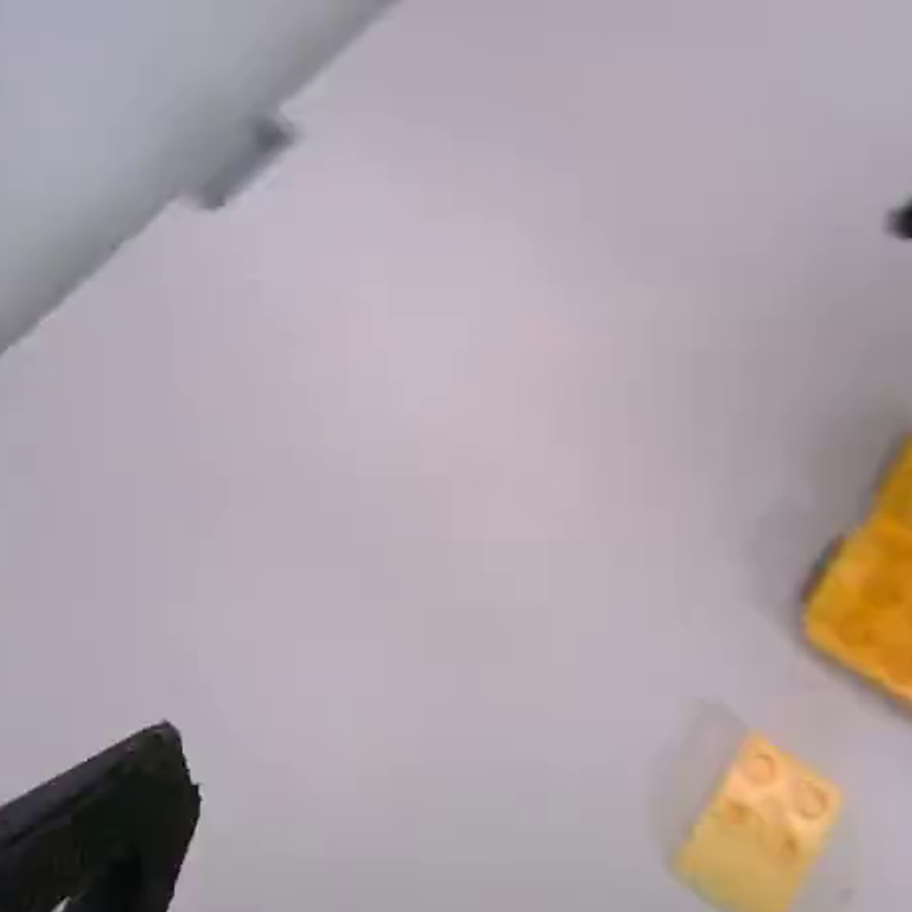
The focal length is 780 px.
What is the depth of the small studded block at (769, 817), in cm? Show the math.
Physical size: about 4.7 cm
Opposite edges: (719, 904), (800, 766)
Size in pixels = sqrt((800 - 719)^2 + (904 - 766)^2) = 160 px
Distance = focal length * physical size / size in pixels = 780 * 4.7 / 160 = 22.9 cm
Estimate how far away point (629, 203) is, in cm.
35.4
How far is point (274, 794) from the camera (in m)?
0.269
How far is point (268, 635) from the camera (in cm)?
29.5
